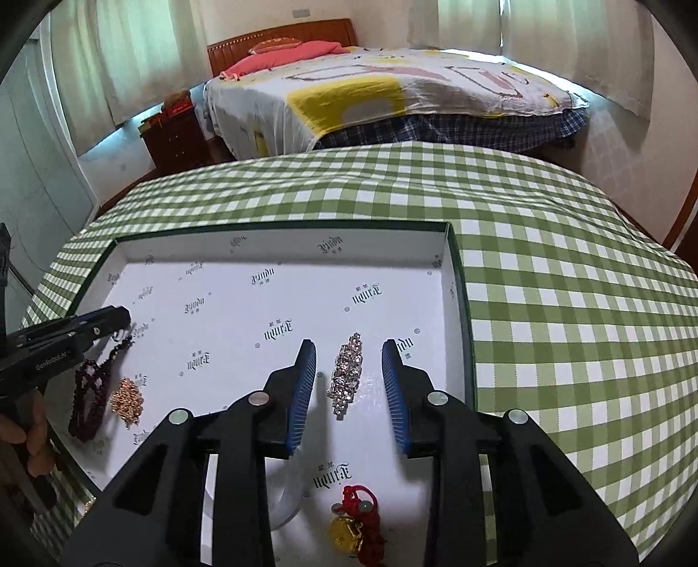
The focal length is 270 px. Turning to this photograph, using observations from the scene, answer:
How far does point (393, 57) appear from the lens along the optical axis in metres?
0.805

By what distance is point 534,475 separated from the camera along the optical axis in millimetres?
39

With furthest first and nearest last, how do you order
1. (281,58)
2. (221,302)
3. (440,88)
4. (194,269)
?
(281,58)
(440,88)
(194,269)
(221,302)

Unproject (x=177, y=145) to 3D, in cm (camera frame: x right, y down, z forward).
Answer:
(-127.9, -101.9, 151.5)

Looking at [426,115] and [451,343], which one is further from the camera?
[426,115]

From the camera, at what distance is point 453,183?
0.924 ft

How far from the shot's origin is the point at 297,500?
0.313 feet

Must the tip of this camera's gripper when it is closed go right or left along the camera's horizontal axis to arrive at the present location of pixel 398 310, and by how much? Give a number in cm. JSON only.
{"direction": "right", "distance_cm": 2.8}

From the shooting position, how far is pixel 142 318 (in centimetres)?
17.8

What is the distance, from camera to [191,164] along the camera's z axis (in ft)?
5.494

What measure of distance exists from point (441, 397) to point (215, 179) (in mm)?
376

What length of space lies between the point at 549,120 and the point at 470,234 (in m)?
0.983

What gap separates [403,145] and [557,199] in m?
0.216

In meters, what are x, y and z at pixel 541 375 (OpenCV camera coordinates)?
(0.112, 0.055, 0.120)

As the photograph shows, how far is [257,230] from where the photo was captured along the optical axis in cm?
18.0

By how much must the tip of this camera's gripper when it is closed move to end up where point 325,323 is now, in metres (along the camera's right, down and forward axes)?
(-0.015, -0.011, 0.030)

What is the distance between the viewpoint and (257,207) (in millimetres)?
245

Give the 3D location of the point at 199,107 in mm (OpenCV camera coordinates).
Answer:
(-1205, -1398, 1582)

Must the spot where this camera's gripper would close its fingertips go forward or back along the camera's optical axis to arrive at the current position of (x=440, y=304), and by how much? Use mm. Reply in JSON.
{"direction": "forward", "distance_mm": 28}

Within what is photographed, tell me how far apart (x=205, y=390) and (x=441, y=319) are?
0.489ft

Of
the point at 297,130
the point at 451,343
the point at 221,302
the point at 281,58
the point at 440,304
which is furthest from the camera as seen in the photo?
the point at 281,58

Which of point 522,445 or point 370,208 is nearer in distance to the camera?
point 522,445

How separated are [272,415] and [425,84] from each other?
0.588m

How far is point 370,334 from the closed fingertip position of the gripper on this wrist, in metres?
0.025

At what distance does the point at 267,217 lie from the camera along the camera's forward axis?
23.3 centimetres

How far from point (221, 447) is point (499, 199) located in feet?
0.895

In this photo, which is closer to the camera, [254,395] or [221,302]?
[254,395]
